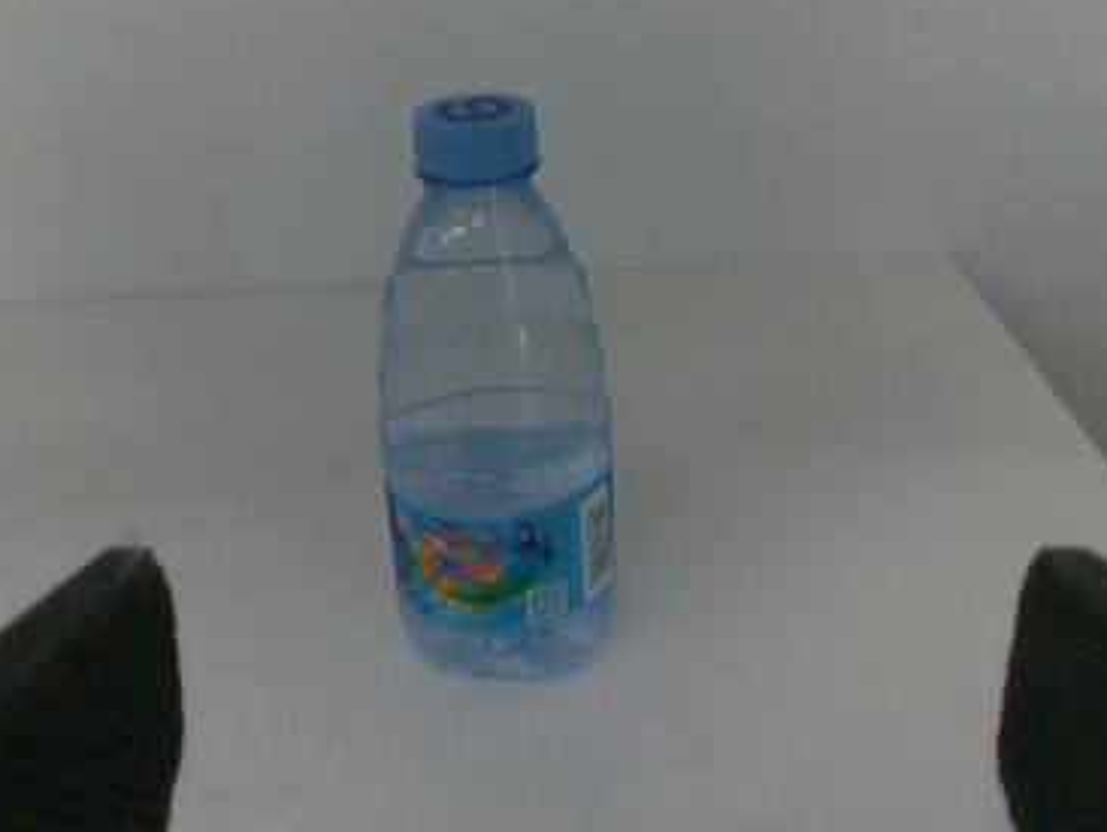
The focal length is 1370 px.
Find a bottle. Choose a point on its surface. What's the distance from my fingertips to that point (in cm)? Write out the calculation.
Where the fingertips would meet: at (597, 651), depth: about 11.9 cm
Bottle: at (497, 440), depth: about 36.3 cm
Forward = object depth - fingertip depth = 36.3 - 11.9 = 24.4 cm
Right of the fingertips: about -1.3 cm
Down from the fingertips: about 0.9 cm
Total distance = sqrt(forward^2 + right^2 + down^2) = sqrt(24.4^2 + (-1.3)^2 + 0.9^2) = 24.5 cm
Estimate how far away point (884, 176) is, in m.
0.650
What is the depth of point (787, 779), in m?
0.366
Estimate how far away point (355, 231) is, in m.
0.658
